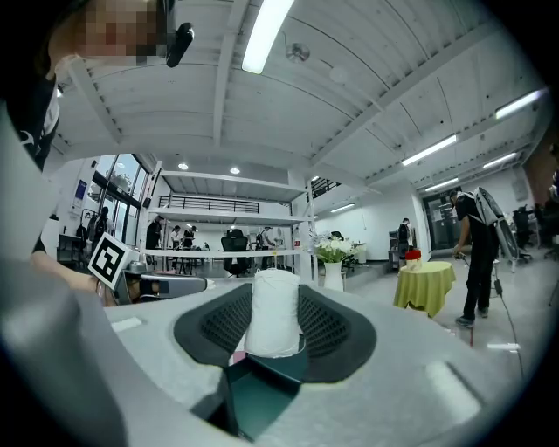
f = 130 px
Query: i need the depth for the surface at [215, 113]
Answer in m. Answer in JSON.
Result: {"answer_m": 1.34}
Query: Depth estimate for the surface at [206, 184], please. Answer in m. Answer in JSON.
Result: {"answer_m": 1.54}
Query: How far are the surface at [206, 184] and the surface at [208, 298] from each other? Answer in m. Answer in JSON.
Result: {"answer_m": 1.78}
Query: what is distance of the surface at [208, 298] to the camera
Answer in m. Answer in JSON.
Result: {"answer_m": 0.07}
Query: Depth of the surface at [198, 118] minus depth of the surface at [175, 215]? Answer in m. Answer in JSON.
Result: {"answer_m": 0.28}
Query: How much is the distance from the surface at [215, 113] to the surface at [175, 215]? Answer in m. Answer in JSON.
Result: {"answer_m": 1.37}
